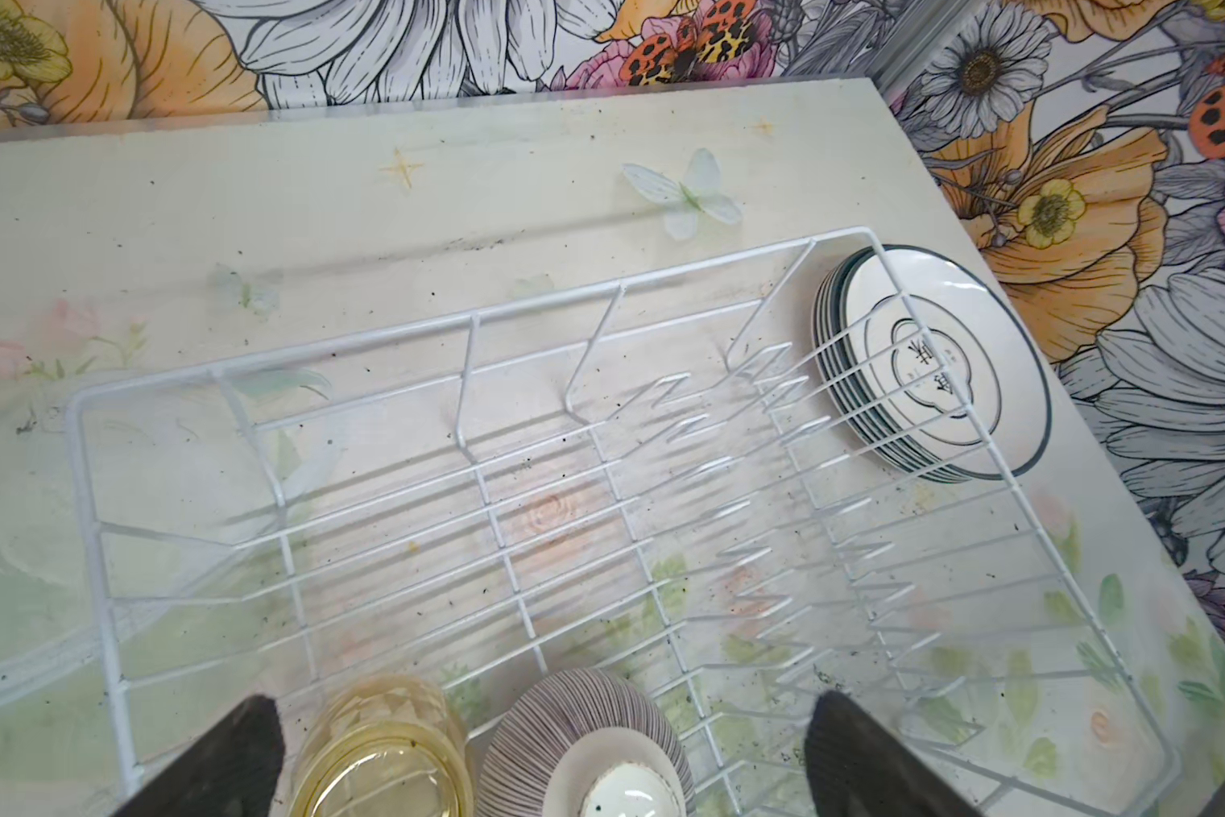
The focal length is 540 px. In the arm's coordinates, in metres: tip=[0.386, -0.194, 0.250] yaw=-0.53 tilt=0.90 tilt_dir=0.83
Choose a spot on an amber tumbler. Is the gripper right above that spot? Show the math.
Amber tumbler: at (379, 798)
Going straight down, the gripper lands at: (437, 692)
Offset right in the picture: about -0.026 m
Offset up in the picture: about -0.028 m
Picture right, in the arm's axes = (cos(yaw), sin(yaw)) = (cos(-0.53), sin(-0.53)) = (0.863, -0.506)
Picture up, in the arm's axes = (-sin(yaw), cos(yaw)) = (0.506, 0.863)
Move = offset right * picture right + offset up * picture up = -0.026 * (0.863, -0.506) + (-0.028) * (0.506, 0.863) = (-0.037, -0.011) m
New position = tip + move = (0.386, -0.194) + (-0.037, -0.011) = (0.349, -0.205) m
Distance to move = sqrt((-0.037)^2 + (-0.011)^2) = 0.039 m
Lined up (within 0.02 m)? 0.039 >= 0.02, so no
